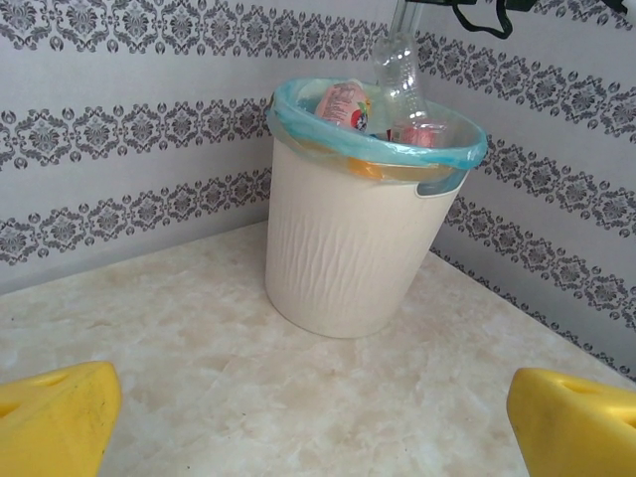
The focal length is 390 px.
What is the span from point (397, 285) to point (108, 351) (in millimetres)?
374

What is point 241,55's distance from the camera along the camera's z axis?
23.28 inches

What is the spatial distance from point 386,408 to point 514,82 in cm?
57.7

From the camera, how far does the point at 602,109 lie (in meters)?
0.590

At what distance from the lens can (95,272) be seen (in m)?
0.582

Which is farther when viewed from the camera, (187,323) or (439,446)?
(187,323)

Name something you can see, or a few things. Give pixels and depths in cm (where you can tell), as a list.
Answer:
- cream-white bin [343, 247]: 46.3 cm
- beige marbled worktop [248, 378]: 48.1 cm
- patterned walls [129, 128]: 53.3 cm
- clear bottle [402, 79]
- pink-labelled bottle [343, 100]: 48.9 cm

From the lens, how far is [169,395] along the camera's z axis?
0.444 meters

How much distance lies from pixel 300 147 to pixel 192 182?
0.969ft

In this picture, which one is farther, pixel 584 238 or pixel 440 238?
pixel 440 238

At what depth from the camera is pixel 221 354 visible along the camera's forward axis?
19.77 inches

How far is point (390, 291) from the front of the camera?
52.5cm

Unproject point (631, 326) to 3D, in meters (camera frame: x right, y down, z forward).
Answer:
(0.528, 0.140, 0.638)

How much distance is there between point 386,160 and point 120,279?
42.9 cm

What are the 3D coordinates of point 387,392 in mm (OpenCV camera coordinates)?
(97, 192, 499)

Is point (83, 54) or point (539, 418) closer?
point (539, 418)

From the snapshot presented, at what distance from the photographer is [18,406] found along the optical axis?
0.069m

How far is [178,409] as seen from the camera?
1.414ft
